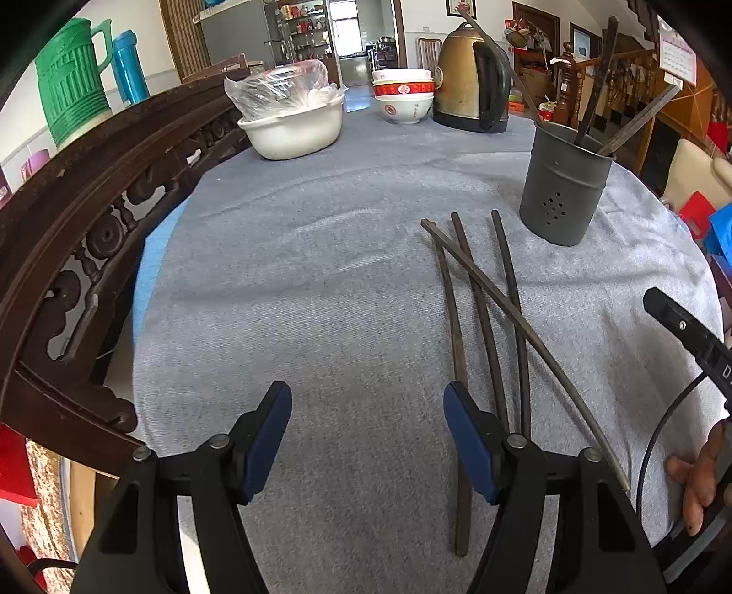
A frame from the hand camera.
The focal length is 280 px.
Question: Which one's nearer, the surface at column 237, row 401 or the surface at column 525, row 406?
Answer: surface at column 525, row 406

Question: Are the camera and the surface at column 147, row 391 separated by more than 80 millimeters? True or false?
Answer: True.

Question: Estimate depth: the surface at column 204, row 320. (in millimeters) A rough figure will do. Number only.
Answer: 199

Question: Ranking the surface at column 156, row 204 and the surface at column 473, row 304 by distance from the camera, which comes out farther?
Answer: surface at column 156, row 204

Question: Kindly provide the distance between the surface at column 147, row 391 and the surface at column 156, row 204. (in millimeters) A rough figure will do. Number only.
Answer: 347

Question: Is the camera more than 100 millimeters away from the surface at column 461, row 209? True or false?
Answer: True.

